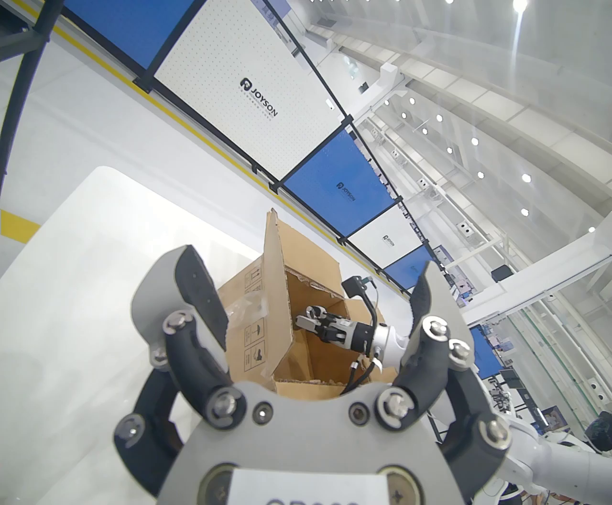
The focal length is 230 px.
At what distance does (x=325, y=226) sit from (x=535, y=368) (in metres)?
6.987

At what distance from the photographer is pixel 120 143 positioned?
1301 millimetres

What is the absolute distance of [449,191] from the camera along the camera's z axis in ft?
20.080

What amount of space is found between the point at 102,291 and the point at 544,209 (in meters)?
6.971

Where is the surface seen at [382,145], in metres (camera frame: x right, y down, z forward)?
(1.909, -2.863, 6.051)

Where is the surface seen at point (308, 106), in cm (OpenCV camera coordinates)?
(-2.1, -138.8, 213.1)

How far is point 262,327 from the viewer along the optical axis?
35.9 cm

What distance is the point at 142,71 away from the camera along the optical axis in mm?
1686

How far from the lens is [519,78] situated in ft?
12.177

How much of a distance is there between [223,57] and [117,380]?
7.544 feet

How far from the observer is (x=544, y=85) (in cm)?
340.3

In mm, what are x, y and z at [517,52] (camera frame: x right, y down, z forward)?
(3530, -3420, 3408)

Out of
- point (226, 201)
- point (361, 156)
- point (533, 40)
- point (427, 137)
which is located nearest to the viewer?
point (226, 201)

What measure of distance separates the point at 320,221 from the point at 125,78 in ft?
7.954

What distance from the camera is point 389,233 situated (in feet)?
11.910

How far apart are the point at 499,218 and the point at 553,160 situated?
6.051 feet

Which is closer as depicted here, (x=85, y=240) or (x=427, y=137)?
(x=85, y=240)

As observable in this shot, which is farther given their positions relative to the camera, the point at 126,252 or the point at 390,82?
the point at 390,82

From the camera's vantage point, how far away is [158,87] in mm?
1789

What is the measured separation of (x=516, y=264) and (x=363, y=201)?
5.062 m

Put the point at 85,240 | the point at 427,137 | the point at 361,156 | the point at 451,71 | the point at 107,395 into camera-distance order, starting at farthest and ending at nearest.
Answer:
the point at 427,137 > the point at 451,71 > the point at 361,156 > the point at 85,240 > the point at 107,395

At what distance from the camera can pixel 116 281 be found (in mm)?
365

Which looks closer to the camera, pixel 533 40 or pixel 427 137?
pixel 533 40
